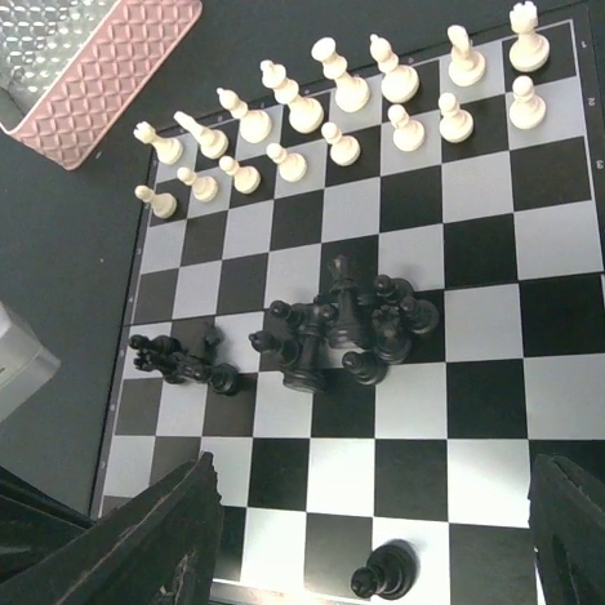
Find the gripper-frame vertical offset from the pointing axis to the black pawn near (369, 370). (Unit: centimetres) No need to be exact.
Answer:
It's 5cm down in the gripper's frame.
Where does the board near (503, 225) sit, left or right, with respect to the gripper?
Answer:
The answer is right.
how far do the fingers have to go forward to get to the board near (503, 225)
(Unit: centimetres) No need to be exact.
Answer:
14cm in the pointing direction.
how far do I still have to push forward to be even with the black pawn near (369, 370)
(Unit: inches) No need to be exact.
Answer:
Approx. 4in.
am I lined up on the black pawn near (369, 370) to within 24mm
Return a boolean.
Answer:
False
